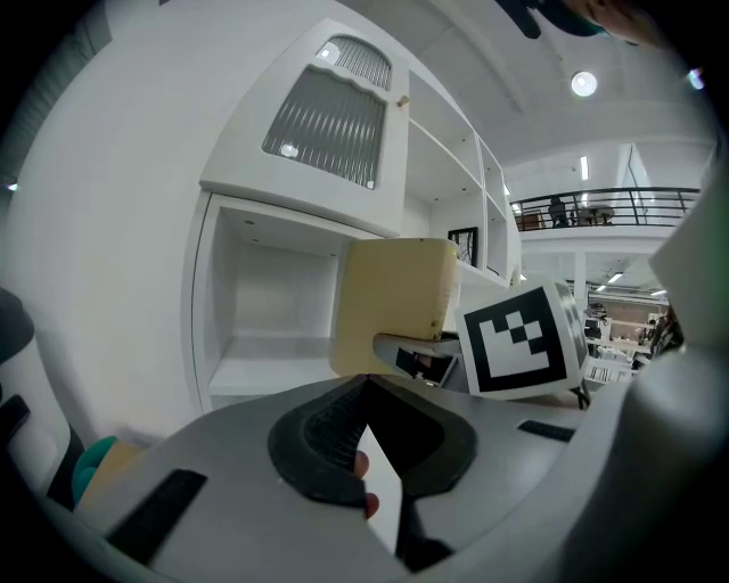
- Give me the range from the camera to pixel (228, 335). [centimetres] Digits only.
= 29.7
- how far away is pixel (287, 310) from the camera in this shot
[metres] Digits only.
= 0.417
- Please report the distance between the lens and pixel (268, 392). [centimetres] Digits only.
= 20.0
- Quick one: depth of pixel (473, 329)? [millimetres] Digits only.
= 98
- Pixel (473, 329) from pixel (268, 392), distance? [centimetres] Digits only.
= 25.7
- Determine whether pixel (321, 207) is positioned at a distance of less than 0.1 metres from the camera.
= No
